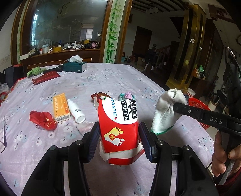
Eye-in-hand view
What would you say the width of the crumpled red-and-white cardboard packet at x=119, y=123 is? Somewhere near 4.6 cm.
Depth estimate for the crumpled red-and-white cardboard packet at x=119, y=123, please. The camera is 10.6 cm from the crumpled red-and-white cardboard packet at x=119, y=123.
